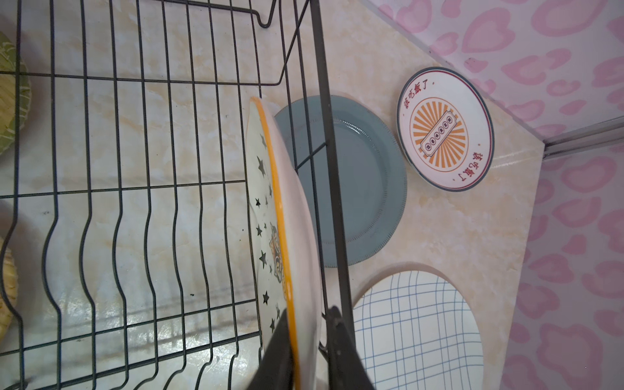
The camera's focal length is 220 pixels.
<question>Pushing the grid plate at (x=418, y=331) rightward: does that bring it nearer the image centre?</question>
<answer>no</answer>
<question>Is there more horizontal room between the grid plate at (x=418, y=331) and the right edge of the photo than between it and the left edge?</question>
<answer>no</answer>
